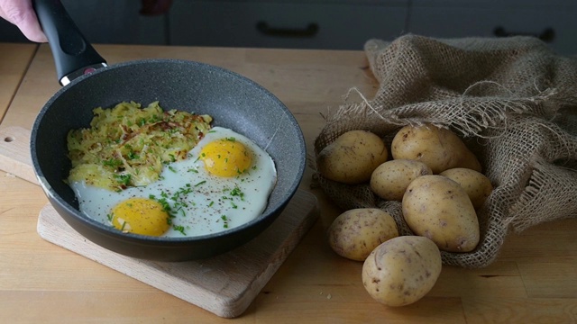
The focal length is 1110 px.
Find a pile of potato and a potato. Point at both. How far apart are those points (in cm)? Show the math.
Pile of potato: at (421, 196), depth ~ 106.2 cm
Potato: at (433, 148), depth ~ 112.4 cm
Gap in the image plane ~ 5.1 cm
Depth gap = 112.4 - 106.2 = 6.2 cm
Straight-line distance = sqrt(gap in the image plane**2 + depth gap**2) = sqrt(5.1**2 + 6.2**2) = 8.0 cm
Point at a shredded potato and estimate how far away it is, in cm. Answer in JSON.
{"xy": [132, 145], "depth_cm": 113.3}
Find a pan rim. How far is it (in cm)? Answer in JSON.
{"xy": [162, 239], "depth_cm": 95.5}
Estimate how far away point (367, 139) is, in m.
1.141
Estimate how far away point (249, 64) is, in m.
1.365
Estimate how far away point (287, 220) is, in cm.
110.0
